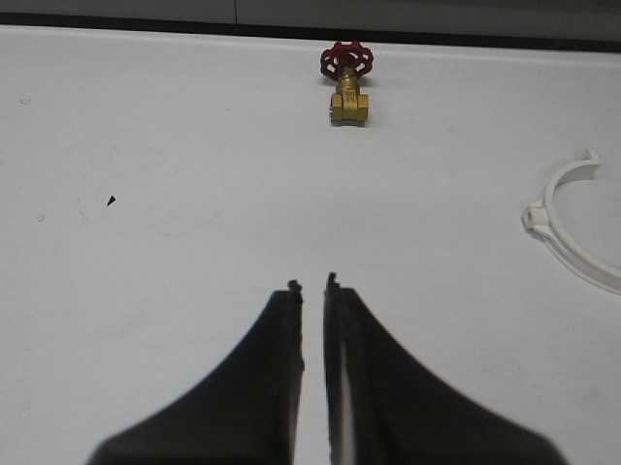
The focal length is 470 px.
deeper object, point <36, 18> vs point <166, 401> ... point <36, 18>
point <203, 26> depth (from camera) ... 52.4 cm
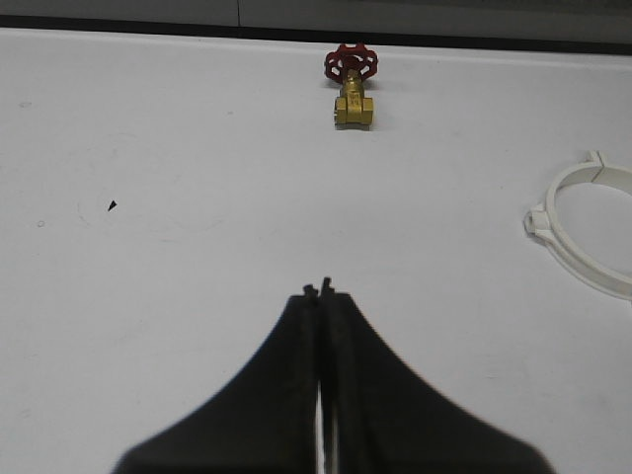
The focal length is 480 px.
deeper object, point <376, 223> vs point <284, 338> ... point <376, 223>
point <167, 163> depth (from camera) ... 41.5 cm
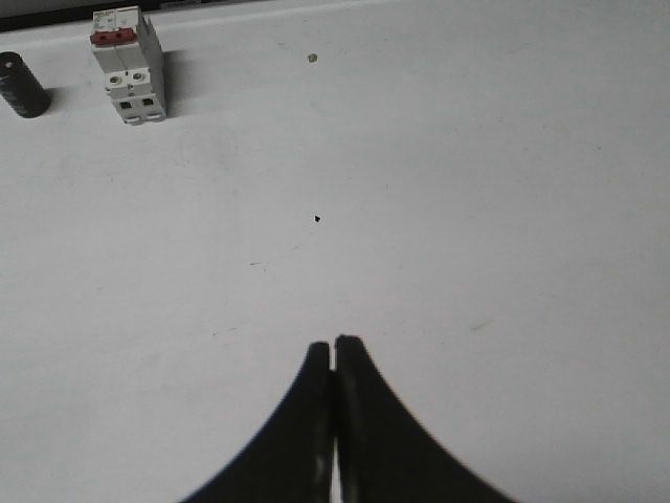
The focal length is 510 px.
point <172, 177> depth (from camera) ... 41.1 cm
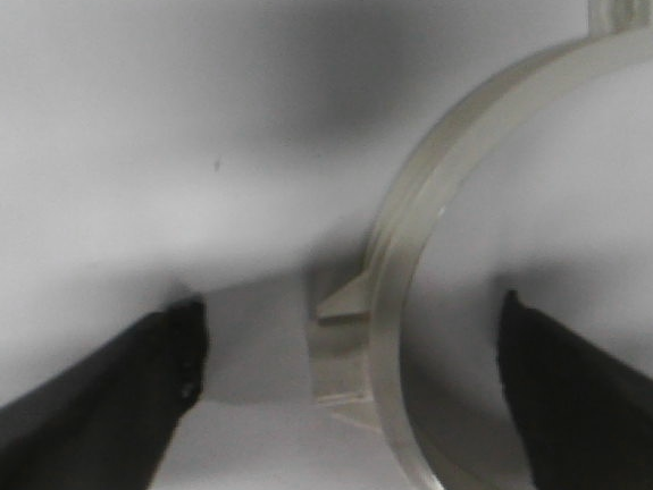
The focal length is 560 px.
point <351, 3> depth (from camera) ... 10.8 cm
